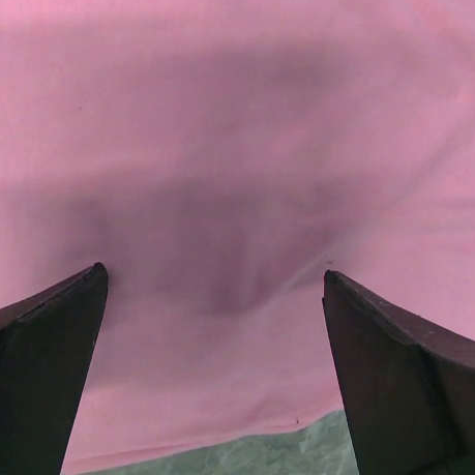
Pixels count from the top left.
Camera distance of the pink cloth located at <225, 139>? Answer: 15 cm
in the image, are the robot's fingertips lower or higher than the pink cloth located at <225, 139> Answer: lower
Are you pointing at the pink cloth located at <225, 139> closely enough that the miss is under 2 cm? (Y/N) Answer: N
